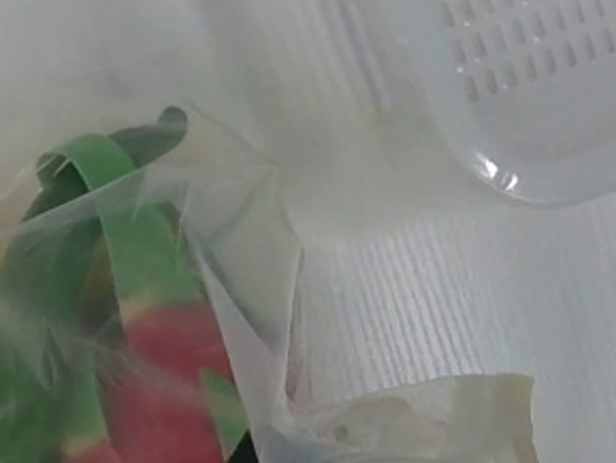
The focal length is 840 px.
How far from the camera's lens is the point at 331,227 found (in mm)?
351

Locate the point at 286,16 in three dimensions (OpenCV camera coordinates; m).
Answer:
(-0.009, -0.087, 0.354)

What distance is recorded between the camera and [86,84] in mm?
337

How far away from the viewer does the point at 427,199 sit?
35.9 centimetres

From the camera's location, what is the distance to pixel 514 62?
1.209 feet

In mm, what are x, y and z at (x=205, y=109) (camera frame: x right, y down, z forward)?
(-42, -48, 345)

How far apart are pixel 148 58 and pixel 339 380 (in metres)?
0.15

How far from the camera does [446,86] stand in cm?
25.6

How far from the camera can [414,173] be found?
0.36 m

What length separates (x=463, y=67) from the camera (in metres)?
0.36

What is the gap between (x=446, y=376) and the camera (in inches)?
14.01

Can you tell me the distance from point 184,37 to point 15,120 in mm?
75

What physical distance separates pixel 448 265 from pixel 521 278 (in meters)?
0.03

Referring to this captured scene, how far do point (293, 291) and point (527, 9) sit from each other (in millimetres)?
157

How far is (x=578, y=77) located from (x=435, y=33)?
0.14 meters

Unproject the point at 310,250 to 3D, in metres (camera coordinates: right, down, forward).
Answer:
(0.001, 0.009, 0.349)

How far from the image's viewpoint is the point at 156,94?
0.34 meters
